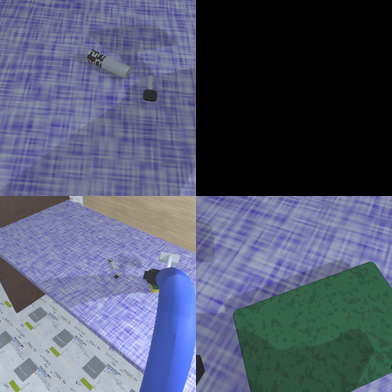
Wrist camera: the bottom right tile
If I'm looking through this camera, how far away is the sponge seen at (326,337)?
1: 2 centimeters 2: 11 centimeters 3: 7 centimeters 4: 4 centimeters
2
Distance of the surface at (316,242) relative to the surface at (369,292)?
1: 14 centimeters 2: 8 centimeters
2
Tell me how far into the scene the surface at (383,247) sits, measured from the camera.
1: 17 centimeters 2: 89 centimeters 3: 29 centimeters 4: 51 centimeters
1
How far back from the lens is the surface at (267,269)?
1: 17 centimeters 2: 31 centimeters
1
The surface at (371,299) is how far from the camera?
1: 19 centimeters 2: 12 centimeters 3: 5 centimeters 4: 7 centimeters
2
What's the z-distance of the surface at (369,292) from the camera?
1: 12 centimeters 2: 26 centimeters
1
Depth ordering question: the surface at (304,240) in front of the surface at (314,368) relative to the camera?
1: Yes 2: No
2
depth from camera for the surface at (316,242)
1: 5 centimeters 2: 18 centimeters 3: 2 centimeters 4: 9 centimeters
2
